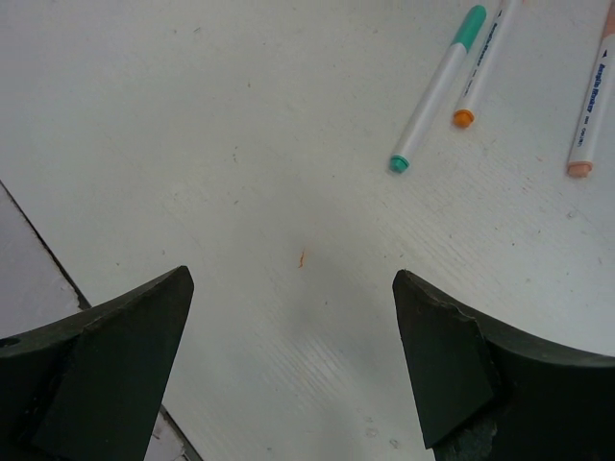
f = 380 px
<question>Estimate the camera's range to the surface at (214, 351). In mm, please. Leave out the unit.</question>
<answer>262</answer>
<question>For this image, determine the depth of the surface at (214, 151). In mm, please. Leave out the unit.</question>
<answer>280</answer>
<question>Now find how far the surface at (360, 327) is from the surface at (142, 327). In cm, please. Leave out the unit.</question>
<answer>16.5</answer>
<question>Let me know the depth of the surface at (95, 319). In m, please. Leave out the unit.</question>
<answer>0.092</answer>
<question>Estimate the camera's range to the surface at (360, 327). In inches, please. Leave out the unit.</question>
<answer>9.7</answer>
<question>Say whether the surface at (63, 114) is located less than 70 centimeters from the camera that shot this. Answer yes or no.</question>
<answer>yes</answer>
